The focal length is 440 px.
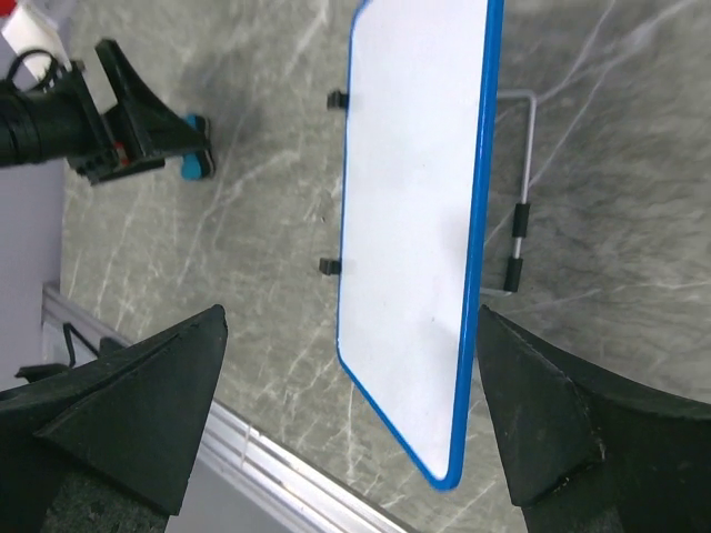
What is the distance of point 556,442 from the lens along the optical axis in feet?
0.28

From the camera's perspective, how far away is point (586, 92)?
29.9 centimetres

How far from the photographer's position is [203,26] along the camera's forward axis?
48.9cm

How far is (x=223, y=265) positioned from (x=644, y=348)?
0.42m

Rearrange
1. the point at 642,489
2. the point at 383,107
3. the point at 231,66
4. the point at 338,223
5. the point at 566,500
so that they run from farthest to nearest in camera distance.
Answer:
the point at 231,66 → the point at 338,223 → the point at 383,107 → the point at 566,500 → the point at 642,489

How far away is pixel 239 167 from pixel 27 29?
0.20 meters

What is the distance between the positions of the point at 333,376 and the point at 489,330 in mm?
326

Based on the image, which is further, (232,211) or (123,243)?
(123,243)

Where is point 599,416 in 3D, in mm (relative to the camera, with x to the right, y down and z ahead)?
(38, 25, 70)

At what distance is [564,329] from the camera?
1.049 ft

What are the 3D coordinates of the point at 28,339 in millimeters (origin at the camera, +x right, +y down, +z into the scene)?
(-591, 132, 759)

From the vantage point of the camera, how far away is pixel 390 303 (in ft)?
0.93

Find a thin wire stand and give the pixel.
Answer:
[526, 179]

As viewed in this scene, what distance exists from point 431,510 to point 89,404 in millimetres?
388

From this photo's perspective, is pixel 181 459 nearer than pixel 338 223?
Yes

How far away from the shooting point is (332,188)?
417 millimetres

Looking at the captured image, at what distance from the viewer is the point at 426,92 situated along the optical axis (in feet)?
0.77

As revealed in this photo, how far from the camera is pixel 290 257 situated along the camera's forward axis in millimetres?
453
